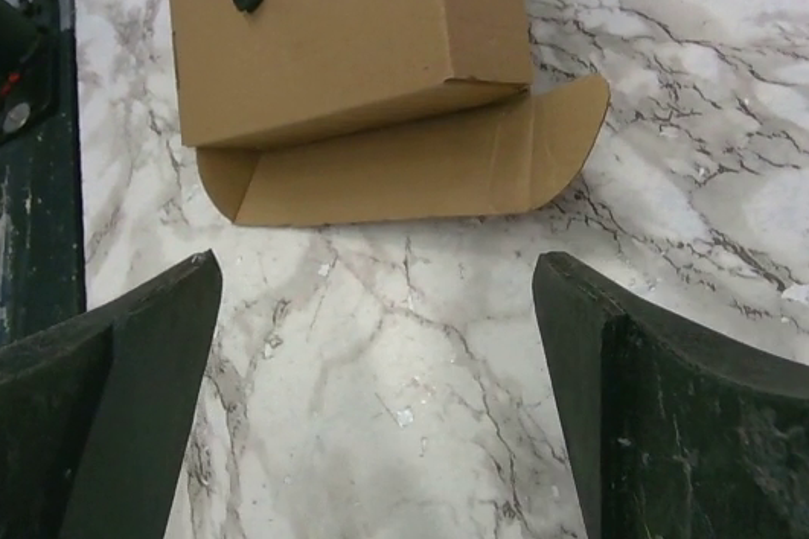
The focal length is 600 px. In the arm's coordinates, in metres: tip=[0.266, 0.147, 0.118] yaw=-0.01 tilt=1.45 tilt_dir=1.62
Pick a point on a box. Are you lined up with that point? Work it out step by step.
Box: at (364, 98)
Where the gripper would land, going straight down: (497, 367)
Error right in the picture ≈ -0.020 m
Error up in the picture ≈ 0.082 m
Picture right, in the arm's axes = (cos(yaw), sin(yaw)) = (cos(-0.01), sin(-0.01)) = (1.000, -0.010)
Picture up, in the arm's axes = (-sin(yaw), cos(yaw)) = (0.010, 1.000)
Move = error right × picture right + error up × picture up = -0.020 × (1.000, -0.010) + 0.082 × (0.010, 1.000) = (-0.019, 0.082) m
Goal = tip + move = (0.266, 0.147) + (-0.019, 0.082) = (0.247, 0.229) m
Distance to move = √((-0.019)² + 0.082²) = 0.084 m
Lined up (within 0.02 m)? 0.084 ≥ 0.02, so no
